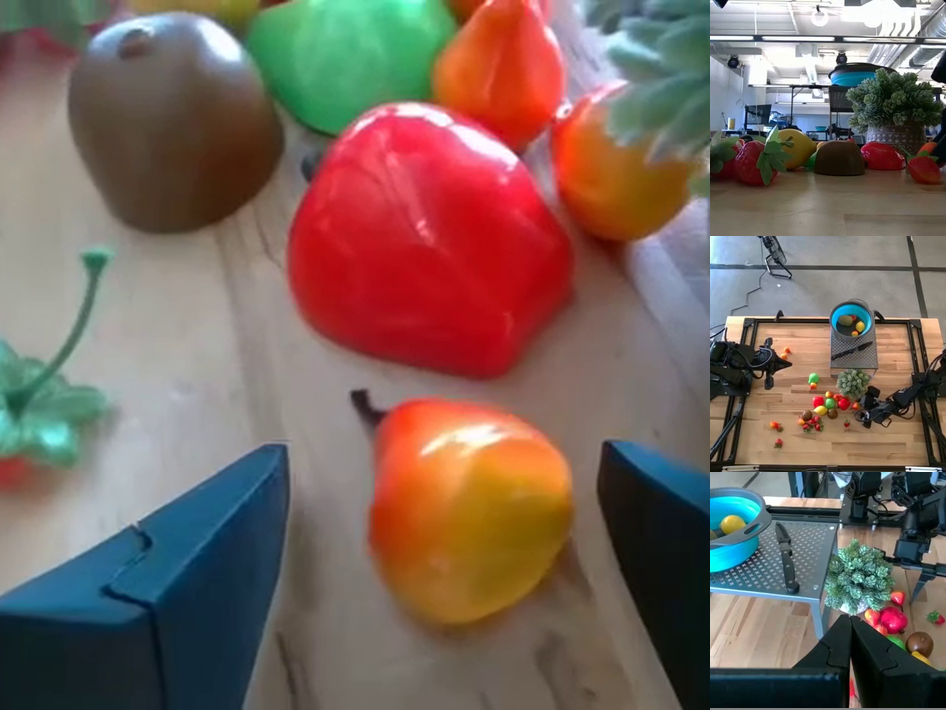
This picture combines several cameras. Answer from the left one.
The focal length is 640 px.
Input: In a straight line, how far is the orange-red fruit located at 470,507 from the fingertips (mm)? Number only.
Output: 24
